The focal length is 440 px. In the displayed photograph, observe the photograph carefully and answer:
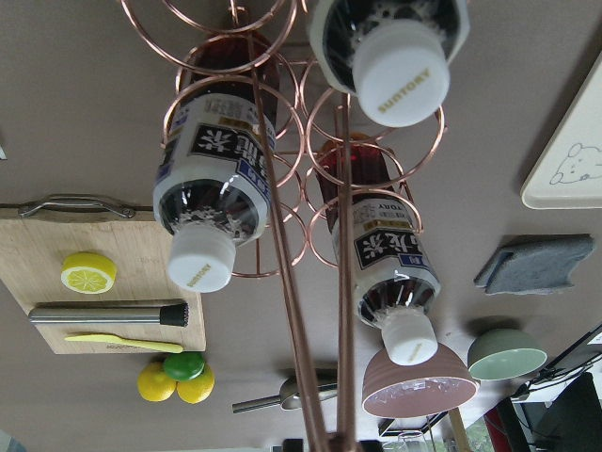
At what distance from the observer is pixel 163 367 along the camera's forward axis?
773mm

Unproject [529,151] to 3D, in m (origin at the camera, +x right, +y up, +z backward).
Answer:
(0.238, 0.081, -0.457)

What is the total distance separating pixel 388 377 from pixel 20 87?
631mm

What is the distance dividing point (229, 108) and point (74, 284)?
378 mm

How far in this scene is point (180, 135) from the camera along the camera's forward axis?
252 mm

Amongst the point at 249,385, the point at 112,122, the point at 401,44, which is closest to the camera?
the point at 401,44

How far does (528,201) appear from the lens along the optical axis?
0.509m

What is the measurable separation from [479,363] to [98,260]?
646mm

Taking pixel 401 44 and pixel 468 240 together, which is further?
pixel 468 240

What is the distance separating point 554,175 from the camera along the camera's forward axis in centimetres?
48.4

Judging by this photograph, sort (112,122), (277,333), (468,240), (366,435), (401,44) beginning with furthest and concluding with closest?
(366,435) > (277,333) > (468,240) > (112,122) > (401,44)

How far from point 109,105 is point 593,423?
1074mm

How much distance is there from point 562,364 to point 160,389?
81.3cm

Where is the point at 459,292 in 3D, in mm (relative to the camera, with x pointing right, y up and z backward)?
(241, -97, -668)

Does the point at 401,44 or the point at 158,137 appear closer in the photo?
the point at 401,44

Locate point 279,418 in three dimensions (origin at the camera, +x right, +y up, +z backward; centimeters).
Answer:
(-5.3, -46.3, -106.7)

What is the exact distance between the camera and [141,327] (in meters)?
0.651

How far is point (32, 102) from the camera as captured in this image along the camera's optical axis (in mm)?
376

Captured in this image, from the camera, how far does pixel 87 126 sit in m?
0.399

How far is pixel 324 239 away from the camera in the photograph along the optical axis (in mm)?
543

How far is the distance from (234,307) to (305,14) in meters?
0.440

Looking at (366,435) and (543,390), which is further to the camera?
(366,435)

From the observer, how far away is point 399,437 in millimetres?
1225
